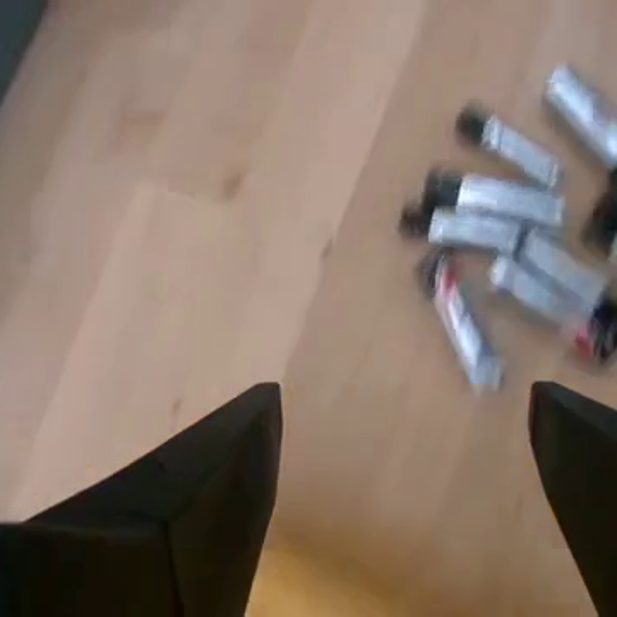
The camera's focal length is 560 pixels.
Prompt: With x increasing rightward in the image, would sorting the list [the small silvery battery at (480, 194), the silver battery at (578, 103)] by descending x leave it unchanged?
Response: no

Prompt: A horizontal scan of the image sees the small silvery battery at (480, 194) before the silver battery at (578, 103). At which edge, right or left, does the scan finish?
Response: right

